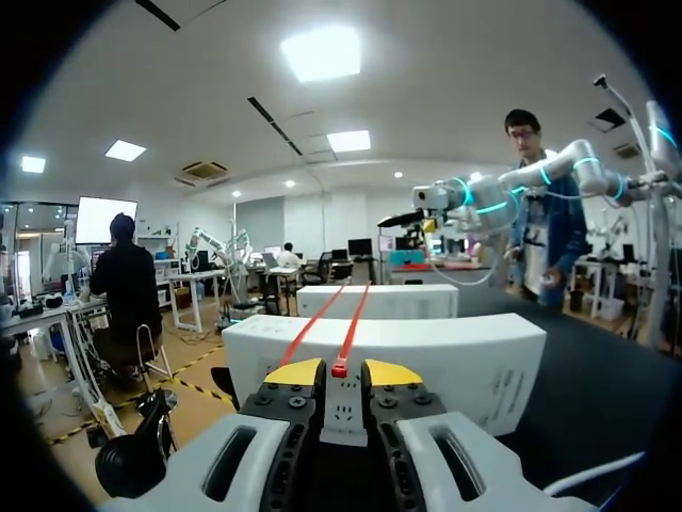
The point at (305, 204) is at a depth of 5.4 m.
From the lens, the point at (402, 84) is about 1.7 m away.
The distance between the lens and the point at (230, 186) is 4.3 m.
Depth-wise, of the point at (476, 101) and the point at (168, 300), the nearer is the point at (476, 101).
The range from the camera to the point at (442, 153) is 3.4 m.
